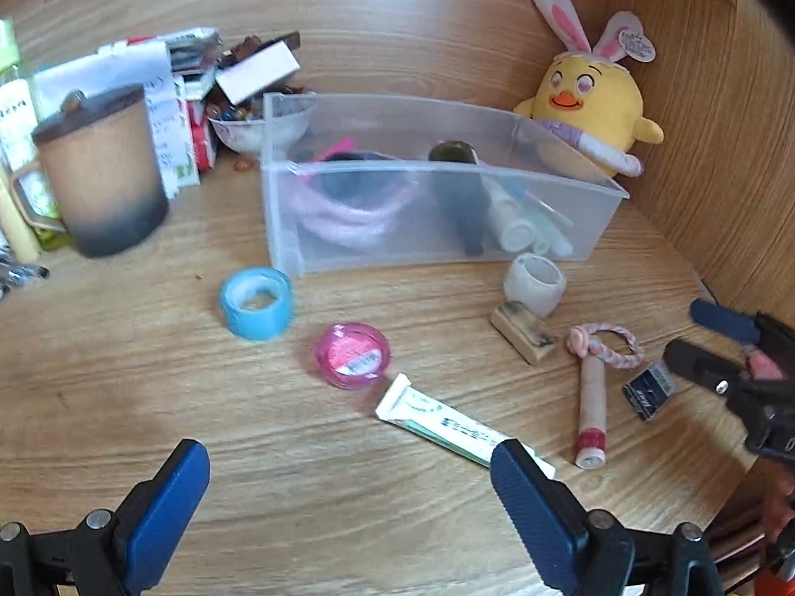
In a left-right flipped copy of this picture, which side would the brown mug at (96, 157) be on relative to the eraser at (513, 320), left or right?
right
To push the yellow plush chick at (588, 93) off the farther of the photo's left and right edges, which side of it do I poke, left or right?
right
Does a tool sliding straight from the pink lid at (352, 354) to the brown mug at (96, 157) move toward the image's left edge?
yes
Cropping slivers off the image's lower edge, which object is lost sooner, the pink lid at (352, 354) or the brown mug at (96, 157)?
the pink lid
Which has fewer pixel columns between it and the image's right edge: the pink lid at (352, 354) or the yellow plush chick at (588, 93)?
the yellow plush chick
